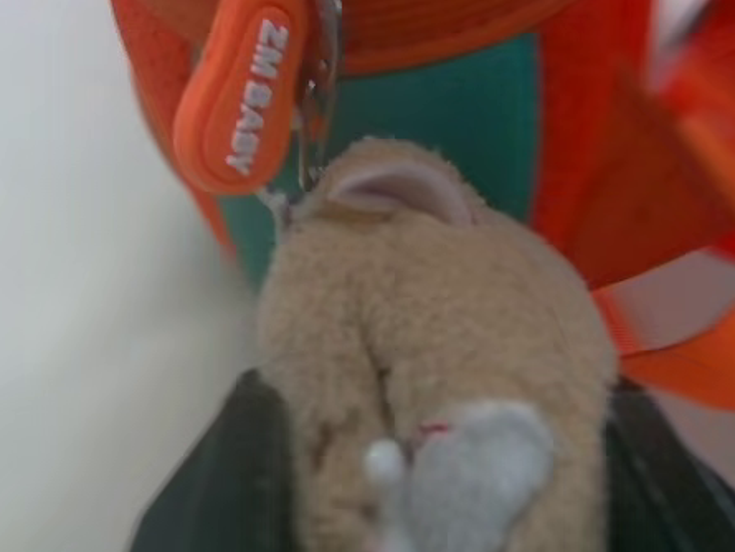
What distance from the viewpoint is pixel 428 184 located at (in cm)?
8.5

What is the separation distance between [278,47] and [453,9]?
0.89 inches

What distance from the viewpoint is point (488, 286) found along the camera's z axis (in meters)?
0.077

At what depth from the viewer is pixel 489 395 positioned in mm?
68

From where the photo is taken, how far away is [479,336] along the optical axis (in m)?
0.072

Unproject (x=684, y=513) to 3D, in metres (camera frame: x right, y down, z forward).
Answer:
(0.030, 0.022, 0.060)

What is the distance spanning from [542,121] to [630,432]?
0.054 meters

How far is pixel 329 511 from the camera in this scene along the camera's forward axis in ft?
0.216

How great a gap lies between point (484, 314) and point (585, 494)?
0.022 m

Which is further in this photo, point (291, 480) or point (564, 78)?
point (564, 78)

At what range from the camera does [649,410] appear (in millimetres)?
72

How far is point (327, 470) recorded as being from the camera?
0.068 m

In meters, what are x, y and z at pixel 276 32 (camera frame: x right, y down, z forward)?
(-0.011, -0.028, 0.078)

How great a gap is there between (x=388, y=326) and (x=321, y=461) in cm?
1.7

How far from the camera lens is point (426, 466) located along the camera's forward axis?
0.216 feet

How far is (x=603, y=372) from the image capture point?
76mm

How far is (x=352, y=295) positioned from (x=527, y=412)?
2.5 cm

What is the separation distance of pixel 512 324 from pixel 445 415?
0.014 metres

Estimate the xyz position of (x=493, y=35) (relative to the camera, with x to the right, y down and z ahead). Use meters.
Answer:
(0.016, -0.031, 0.088)

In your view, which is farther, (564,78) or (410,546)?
(564,78)
